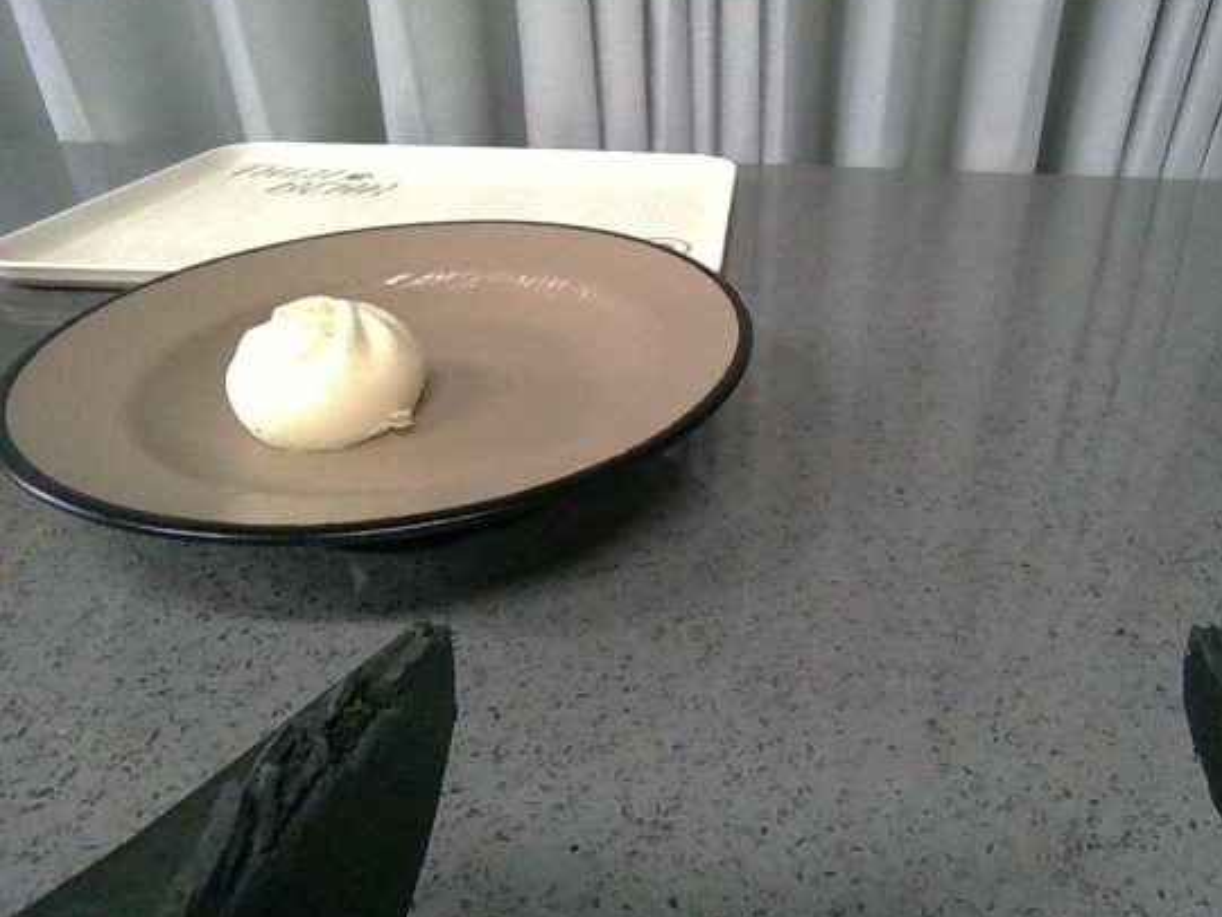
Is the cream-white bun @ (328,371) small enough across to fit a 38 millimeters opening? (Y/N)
N.

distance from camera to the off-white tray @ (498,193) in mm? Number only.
609

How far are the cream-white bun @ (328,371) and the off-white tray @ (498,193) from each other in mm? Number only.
381

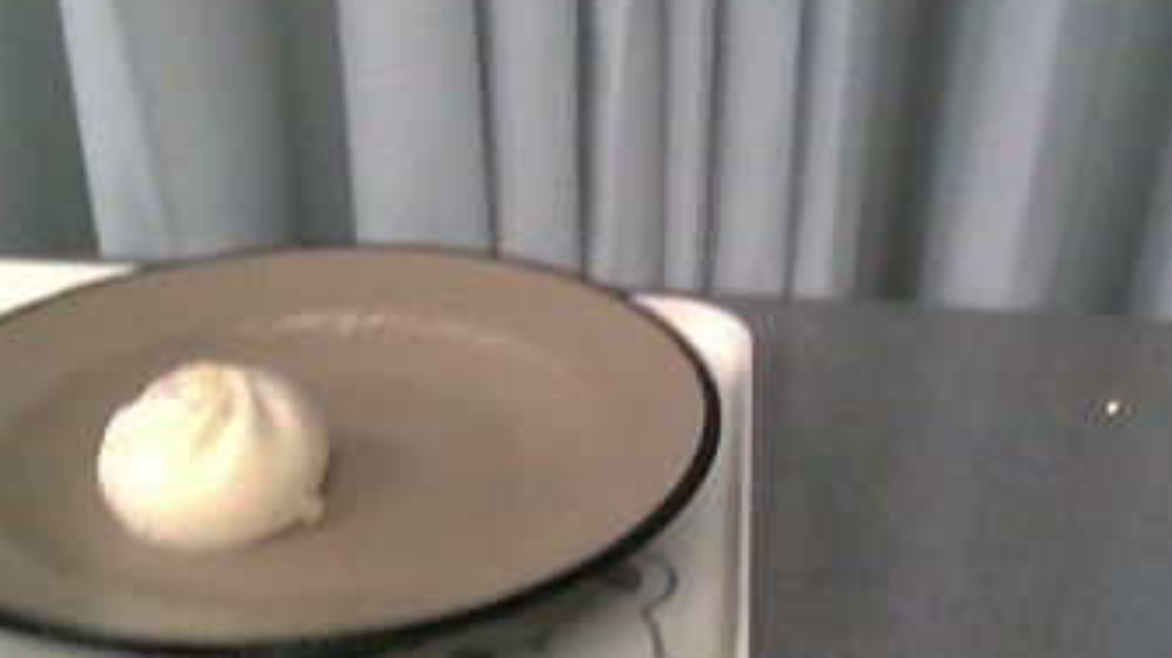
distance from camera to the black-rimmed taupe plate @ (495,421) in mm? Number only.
437

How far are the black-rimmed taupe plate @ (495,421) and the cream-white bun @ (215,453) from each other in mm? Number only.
102

